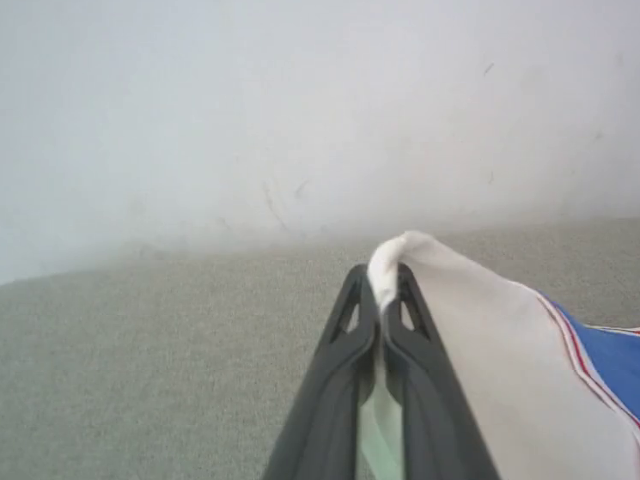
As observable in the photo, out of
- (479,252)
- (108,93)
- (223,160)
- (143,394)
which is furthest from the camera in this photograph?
(223,160)

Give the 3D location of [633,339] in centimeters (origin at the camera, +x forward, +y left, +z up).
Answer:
(24.0, -19.5, -6.4)

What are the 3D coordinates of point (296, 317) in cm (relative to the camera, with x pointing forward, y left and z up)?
(29.2, 1.5, -5.1)

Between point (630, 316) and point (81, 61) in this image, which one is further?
point (81, 61)

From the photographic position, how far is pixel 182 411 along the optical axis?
24.9cm

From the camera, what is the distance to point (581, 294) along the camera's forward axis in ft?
0.933

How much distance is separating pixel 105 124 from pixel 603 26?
50.2cm

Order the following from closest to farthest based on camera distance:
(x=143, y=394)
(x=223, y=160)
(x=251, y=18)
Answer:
(x=143, y=394) < (x=251, y=18) < (x=223, y=160)

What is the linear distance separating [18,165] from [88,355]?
11.99 inches

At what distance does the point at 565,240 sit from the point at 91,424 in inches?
13.84

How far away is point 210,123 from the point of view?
1.476 ft

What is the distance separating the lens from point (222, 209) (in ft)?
1.732

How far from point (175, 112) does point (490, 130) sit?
33.1 centimetres

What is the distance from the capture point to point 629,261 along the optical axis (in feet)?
1.017

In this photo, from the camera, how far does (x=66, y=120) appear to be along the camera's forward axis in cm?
45.1

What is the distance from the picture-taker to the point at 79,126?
45.4 cm

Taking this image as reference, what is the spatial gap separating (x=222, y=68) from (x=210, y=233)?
0.685 ft

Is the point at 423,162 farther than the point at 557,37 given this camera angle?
Yes

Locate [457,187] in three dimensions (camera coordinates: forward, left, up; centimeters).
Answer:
(50.2, -16.7, 6.4)

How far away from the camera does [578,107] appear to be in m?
0.423

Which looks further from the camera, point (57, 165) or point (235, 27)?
point (57, 165)

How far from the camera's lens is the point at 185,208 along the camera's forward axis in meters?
0.527

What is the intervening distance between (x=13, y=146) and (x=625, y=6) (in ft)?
2.037
